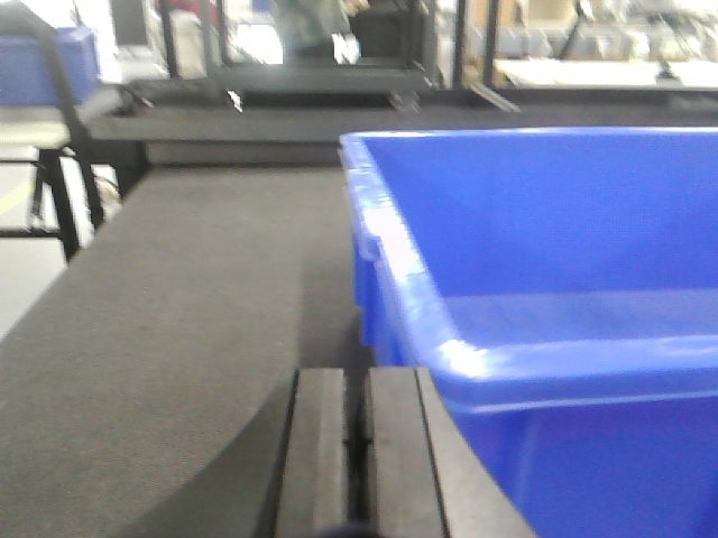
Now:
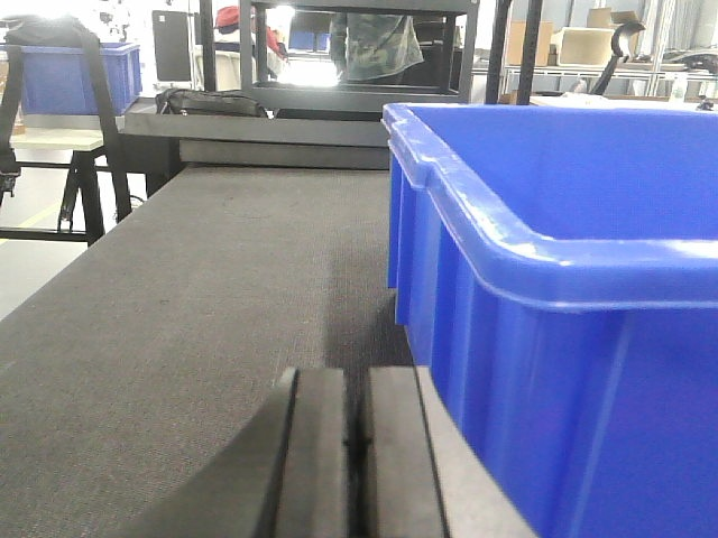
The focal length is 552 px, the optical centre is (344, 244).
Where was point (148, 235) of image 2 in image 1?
[122, 251]
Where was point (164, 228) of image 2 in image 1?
[137, 241]
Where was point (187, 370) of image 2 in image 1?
[172, 402]
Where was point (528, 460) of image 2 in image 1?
hidden
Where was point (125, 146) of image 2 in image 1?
[89, 144]
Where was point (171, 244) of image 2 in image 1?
[145, 261]
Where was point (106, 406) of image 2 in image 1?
[98, 444]
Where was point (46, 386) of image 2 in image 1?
[41, 425]
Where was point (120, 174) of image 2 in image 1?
[86, 168]
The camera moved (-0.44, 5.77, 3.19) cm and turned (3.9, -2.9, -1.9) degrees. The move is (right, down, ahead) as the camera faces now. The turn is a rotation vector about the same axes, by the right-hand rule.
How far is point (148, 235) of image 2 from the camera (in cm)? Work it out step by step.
Same point in image 1: (122, 251)
Lens distortion: small
With the camera's turn undone = (122, 251) rotated by (-3.9, 2.9, 1.9) degrees = (153, 281)
Shift in y = 281 − 235 = 46 px
Pixels from centre = 281 − 244 = 37 px
Depth = (focal length × move down − pixels from centre × move ahead) / shift = (552 × 5.77 − 37 × 3.19) / 46 = (3185.04 − 118.03) / 46 = 3067.01 / 46 = 66.7 cm
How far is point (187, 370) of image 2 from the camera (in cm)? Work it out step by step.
Same point in image 1: (172, 402)
Lens distortion: small
With the camera's turn undone = (172, 402) rotated by (-3.9, 2.9, 1.9) degrees = (193, 435)
Shift in y = 435 − 370 = 65 px
Pixels from centre = 435 − 244 = 191 px
Depth = (focal length × move down − pixels from centre × move ahead) / shift = (552 × 5.77 − 191 × 3.19) / 65 = (3185.04 − 609.29) / 65 = 2575.75 / 65 = 39.6 cm
